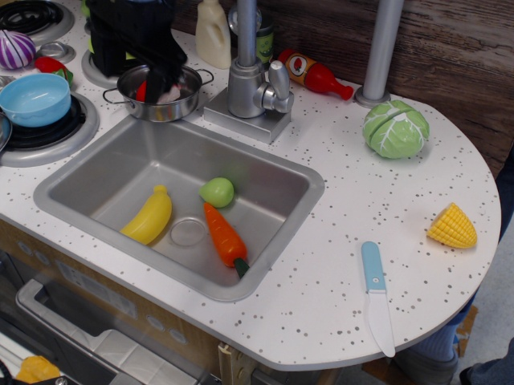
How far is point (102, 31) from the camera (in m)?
0.418
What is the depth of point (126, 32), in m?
0.399
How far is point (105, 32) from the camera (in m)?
0.419
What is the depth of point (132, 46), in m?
0.418
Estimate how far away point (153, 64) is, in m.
0.413
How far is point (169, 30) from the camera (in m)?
0.412
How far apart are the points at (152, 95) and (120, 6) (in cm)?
8.0
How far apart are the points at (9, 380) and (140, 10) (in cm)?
26.9
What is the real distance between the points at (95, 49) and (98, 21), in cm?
2.6
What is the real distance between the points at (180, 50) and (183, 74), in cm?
2.2
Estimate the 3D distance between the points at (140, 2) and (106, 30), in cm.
7.2
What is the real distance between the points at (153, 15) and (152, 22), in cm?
0.7
